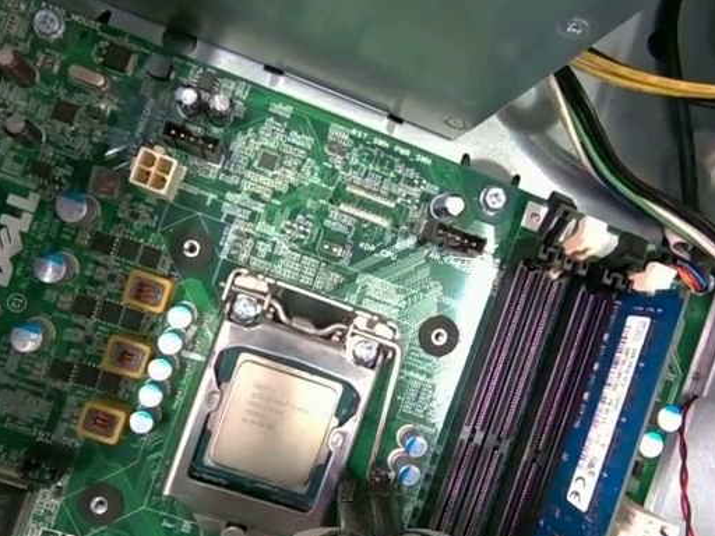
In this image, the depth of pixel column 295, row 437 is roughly 5.9 in.
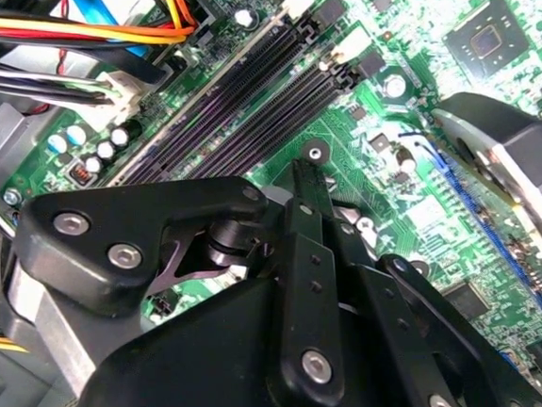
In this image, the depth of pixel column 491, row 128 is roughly 3.4 in.
